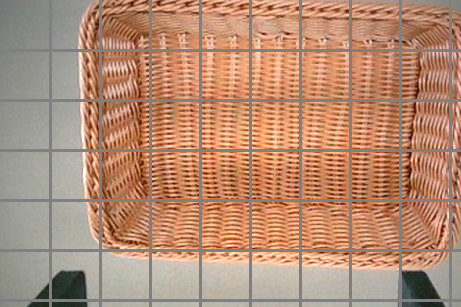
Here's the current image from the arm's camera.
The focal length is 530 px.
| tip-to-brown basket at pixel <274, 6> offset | 0.3 in right, then 4.0 in up, then 11.7 in forward. |
